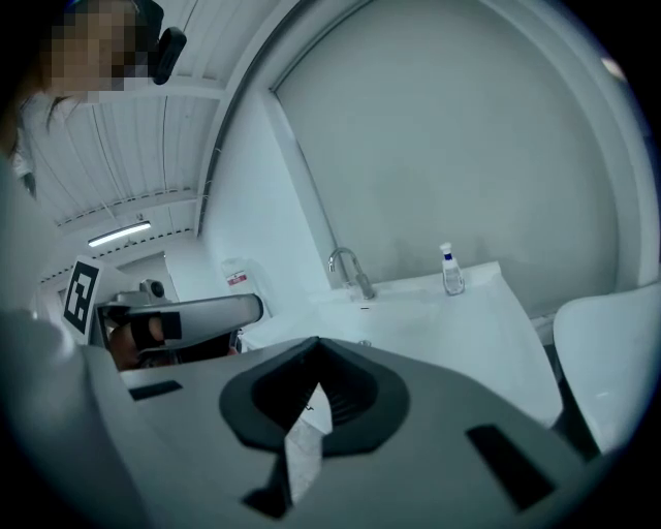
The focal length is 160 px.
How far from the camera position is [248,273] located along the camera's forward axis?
156.0 cm

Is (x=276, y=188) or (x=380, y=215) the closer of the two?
(x=380, y=215)

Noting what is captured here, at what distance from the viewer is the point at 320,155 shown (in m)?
0.855

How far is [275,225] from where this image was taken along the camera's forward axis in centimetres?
109.3

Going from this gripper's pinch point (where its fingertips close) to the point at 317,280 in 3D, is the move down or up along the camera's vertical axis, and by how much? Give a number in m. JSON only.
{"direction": "down", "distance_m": 0.055}

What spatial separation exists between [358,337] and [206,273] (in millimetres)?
4222

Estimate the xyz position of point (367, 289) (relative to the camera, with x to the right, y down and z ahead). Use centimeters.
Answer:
(17.1, 11.2, 63.5)

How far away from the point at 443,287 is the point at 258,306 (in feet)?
1.897

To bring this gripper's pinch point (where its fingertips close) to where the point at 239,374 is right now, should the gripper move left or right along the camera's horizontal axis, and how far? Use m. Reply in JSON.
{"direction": "left", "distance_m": 0.034}

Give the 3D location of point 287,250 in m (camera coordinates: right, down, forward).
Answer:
(-0.272, -0.089, 1.080)

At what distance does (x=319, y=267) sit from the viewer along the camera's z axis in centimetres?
91.8

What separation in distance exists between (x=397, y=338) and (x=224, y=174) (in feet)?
7.270

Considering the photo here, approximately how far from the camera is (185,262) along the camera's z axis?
3.100 metres

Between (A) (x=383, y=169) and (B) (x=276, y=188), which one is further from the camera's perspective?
(B) (x=276, y=188)

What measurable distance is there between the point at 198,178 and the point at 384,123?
2.767 meters

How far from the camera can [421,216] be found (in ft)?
2.029

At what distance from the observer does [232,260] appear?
1496mm

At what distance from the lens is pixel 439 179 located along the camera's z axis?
525 mm

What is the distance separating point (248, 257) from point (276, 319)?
1029 millimetres

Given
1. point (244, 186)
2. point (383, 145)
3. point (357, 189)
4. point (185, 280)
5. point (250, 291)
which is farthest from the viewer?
point (185, 280)

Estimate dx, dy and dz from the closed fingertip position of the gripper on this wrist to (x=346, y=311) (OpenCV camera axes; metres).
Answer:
(0.099, 0.168, 0.584)

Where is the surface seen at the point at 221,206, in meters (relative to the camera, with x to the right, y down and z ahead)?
(-1.413, -0.771, 1.810)

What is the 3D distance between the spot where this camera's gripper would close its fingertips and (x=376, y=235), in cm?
75.8

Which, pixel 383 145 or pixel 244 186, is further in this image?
pixel 244 186

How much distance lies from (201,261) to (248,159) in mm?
3503

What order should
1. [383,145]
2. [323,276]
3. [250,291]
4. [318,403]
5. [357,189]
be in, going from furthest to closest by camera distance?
1. [250,291]
2. [323,276]
3. [357,189]
4. [383,145]
5. [318,403]

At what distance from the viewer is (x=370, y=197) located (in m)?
0.750
